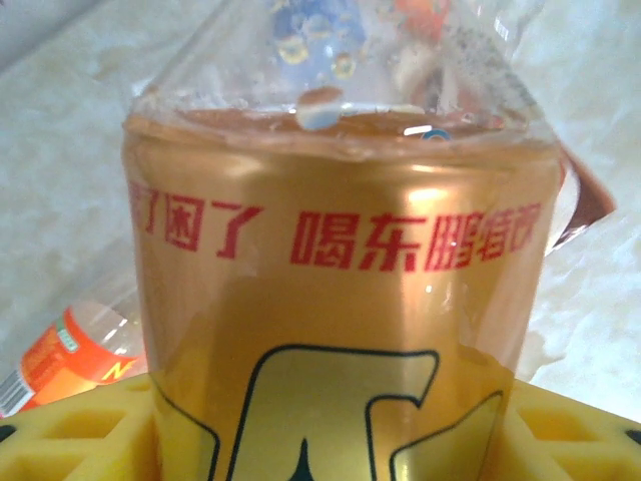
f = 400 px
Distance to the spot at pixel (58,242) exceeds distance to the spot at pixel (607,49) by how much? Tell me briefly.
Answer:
Close to 0.047 metres.
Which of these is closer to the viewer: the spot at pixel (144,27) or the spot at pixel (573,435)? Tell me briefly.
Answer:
The spot at pixel (573,435) is the nearer one.
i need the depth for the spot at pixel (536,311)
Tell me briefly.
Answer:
The depth is 0.260 metres.
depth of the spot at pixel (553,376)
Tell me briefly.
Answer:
The depth is 0.253 metres.
